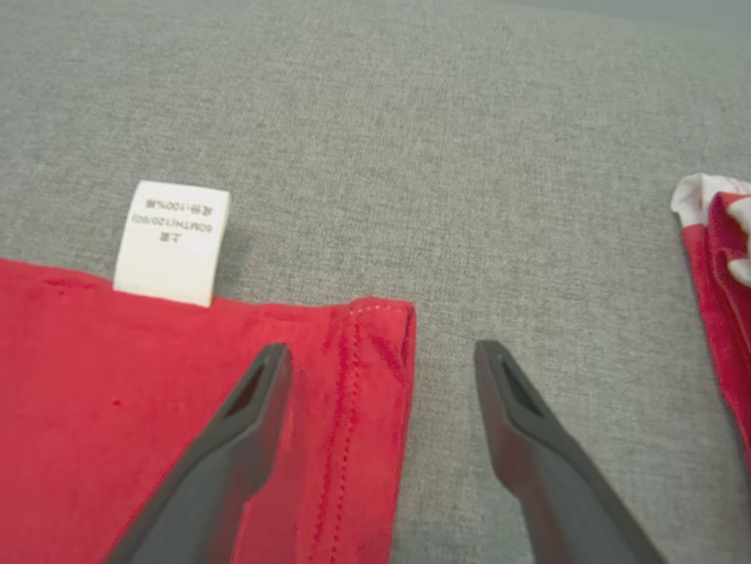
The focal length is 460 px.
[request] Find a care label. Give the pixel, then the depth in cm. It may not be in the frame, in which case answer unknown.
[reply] 171,242, 12.5 centimetres
